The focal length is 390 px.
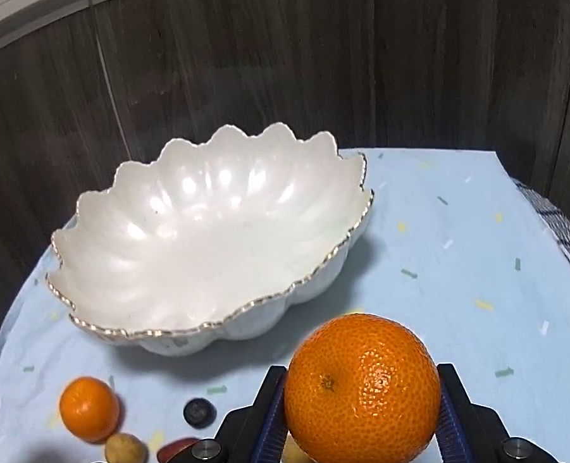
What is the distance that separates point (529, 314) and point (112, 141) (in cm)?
56.8

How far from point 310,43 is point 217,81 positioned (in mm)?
161

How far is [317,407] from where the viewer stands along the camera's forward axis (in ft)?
0.29

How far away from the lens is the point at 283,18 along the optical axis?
54.9 centimetres

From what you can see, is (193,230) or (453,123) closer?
(193,230)

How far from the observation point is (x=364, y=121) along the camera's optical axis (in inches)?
27.95

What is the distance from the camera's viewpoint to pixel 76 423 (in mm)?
209

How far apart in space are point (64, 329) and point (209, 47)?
1.394 feet

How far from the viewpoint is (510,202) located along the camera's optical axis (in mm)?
344

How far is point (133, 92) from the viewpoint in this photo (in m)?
0.52

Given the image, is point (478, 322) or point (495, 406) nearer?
point (495, 406)

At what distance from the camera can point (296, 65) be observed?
0.60 m

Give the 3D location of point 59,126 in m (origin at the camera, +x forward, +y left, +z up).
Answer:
(0.490, 0.336, 0.157)

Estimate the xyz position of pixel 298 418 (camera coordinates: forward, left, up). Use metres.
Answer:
(0.092, -0.002, -0.048)

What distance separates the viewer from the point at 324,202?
35.9 cm

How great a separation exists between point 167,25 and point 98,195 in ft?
0.91

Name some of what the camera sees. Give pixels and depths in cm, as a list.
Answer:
- blueberry (199,412): 22.6 cm
- small mandarin (90,407): 21.5 cm

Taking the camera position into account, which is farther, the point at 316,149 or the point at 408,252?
the point at 316,149
